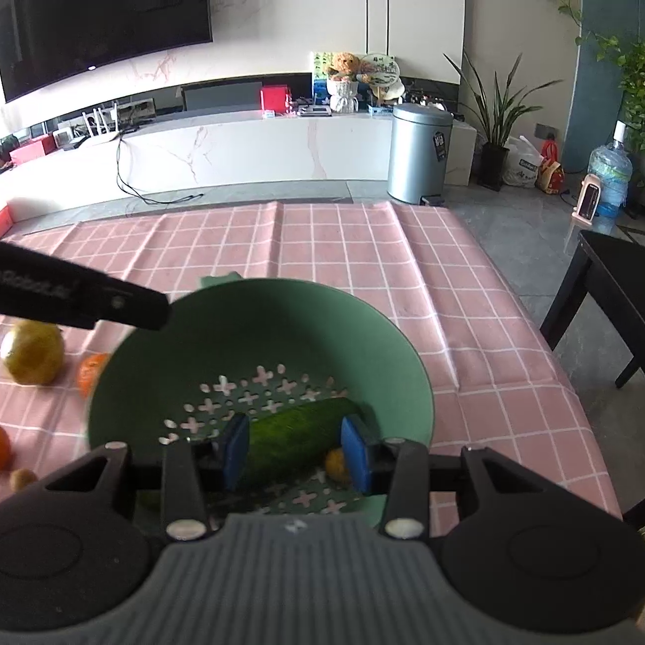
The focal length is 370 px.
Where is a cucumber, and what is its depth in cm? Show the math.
Position in the image: (292, 439)
Opposite edges: (283, 410), (306, 468)
Apparent size = sqrt((306 - 283)^2 + (468 - 410)^2) = 62 px
Actual size: about 4.2 cm
Distance = focal length * actual size / apparent size = 370 * 4.2 / 62 = 25.1 cm
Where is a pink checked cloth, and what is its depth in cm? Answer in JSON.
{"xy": [414, 263], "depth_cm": 41.1}
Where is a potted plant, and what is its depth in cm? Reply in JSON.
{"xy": [496, 119], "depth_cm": 140.6}
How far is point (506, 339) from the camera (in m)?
0.328
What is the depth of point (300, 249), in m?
0.447
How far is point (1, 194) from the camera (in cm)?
149.2
